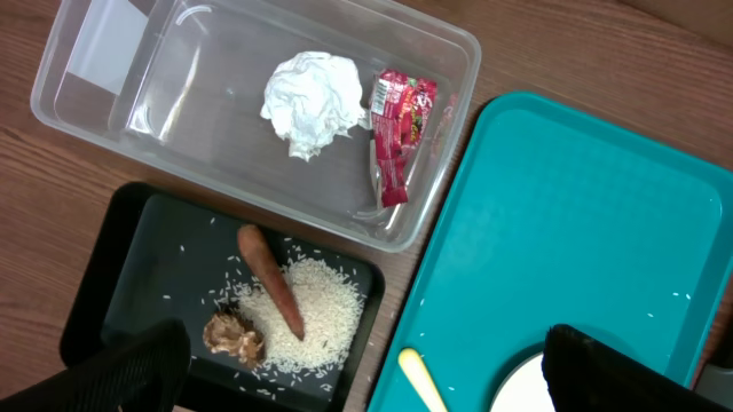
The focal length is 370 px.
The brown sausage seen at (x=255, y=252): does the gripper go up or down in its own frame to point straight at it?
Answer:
down
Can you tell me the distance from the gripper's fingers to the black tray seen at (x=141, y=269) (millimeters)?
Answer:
370 millimeters
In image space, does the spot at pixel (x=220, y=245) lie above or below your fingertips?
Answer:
above
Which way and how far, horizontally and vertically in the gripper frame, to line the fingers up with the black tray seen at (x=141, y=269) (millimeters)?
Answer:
234 millimeters to the left, 153 millimeters down
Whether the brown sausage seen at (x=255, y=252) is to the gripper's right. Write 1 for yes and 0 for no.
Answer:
0
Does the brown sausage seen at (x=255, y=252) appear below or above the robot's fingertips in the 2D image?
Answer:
above
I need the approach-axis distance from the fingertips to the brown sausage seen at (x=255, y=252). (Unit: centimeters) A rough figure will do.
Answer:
23 centimeters
